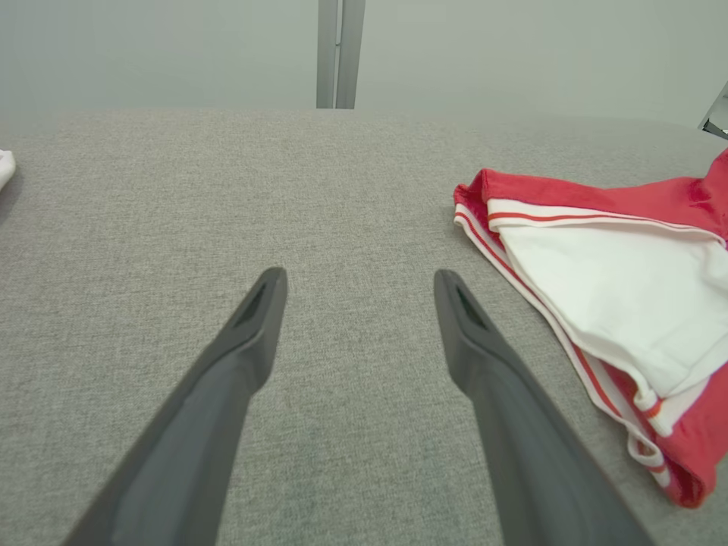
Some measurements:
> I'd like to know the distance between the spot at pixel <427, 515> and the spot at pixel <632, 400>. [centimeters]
It's about 10.8 cm.
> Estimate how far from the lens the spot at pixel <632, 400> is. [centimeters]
17.2 cm or so.
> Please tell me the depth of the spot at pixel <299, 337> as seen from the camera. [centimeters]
Approximately 18.1 cm.
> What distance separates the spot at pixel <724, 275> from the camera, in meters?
I'd say 0.210 m.
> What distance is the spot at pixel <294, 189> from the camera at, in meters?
Close to 0.264 m.
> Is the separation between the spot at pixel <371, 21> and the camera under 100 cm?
Yes
